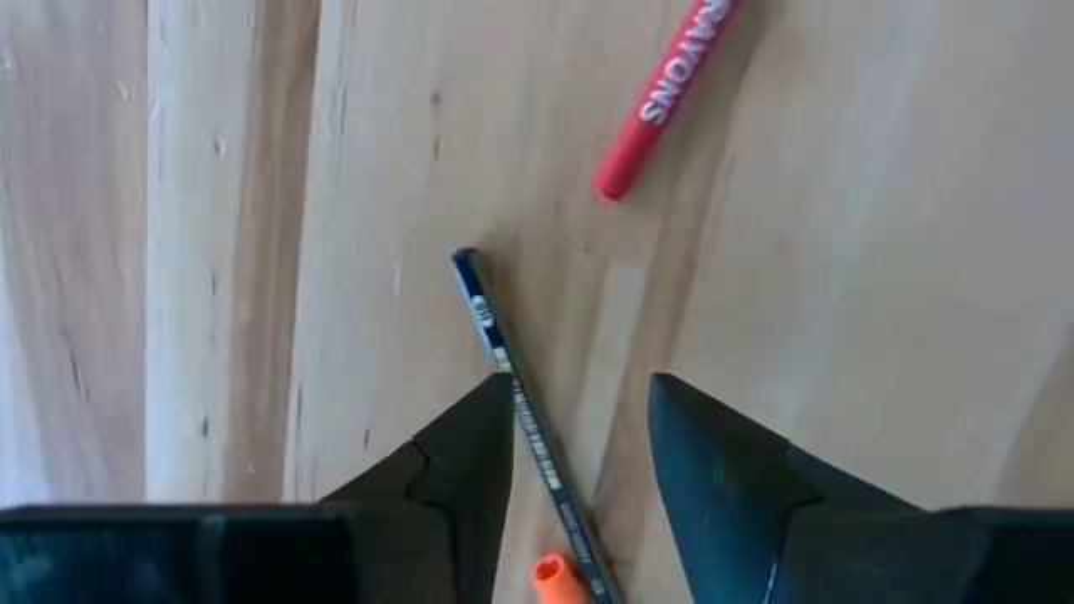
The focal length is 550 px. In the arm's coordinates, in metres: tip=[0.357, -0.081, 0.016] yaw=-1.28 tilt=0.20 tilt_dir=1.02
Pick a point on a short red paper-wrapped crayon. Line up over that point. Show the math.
Short red paper-wrapped crayon: pixel (662, 98)
Where the gripper would land: (597, 352)
Offset right in the image: about 0.013 m
Offset up in the image: about 0.062 m
Image right, in the arm's axes = (cos(yaw), sin(yaw)) = (cos(-1.28), sin(-1.28)) = (0.287, -0.958)
Image up, in the arm's axes = (-sin(yaw), cos(yaw)) = (0.958, 0.287)
Move = offset right * image right + offset up * image up = 0.013 * (0.287, -0.958) + 0.062 * (0.958, 0.287) = (0.063, 0.005) m
Goal = tip + move = (0.357, -0.081) + (0.063, 0.005) = (0.420, -0.076) m
Length of the move = sqrt(0.063^2 + 0.005^2) = 0.063 m
Lined up before moving (within 0.02 m)? 0.063 >= 0.02, so no
